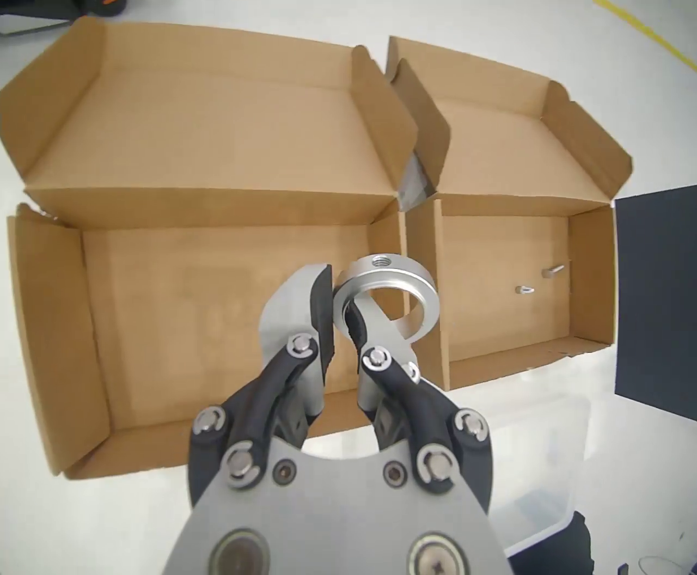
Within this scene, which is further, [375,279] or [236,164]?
[236,164]

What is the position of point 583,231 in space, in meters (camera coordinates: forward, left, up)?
(0.392, -0.388, 0.095)

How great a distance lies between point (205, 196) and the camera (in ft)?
0.73

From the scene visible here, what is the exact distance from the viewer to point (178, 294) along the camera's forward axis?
0.26 meters

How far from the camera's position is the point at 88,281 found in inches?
9.37

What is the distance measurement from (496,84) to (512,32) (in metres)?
0.14

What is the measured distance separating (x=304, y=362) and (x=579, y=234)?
1.702ft

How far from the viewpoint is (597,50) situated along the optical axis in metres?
0.48

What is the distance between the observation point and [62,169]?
0.19 meters

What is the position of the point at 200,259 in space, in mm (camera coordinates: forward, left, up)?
(268, 146, 33)

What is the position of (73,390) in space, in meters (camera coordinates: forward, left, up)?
(0.205, 0.228, -0.084)

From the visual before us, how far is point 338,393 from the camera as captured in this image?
31.1 centimetres

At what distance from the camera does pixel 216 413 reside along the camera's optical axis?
74 mm

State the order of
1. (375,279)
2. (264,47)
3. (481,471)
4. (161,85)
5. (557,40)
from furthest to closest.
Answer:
(557,40) → (264,47) → (161,85) → (375,279) → (481,471)

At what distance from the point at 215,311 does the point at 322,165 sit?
0.606ft

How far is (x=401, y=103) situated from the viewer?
0.813ft

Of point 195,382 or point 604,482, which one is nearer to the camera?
point 195,382

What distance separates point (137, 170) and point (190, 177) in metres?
0.04

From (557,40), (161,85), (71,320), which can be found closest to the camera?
(71,320)

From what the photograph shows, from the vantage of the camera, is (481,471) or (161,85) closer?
(481,471)

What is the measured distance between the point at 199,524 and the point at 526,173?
1.425 ft

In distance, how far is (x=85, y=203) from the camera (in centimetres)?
20.4

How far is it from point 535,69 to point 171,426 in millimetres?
775
